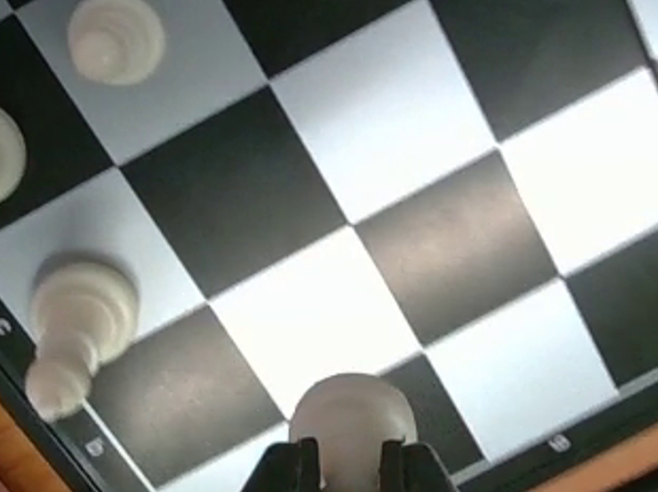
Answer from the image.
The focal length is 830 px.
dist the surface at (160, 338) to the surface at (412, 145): 6.2 centimetres
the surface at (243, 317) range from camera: 16.4 centimetres
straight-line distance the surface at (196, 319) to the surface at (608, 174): 8.5 centimetres
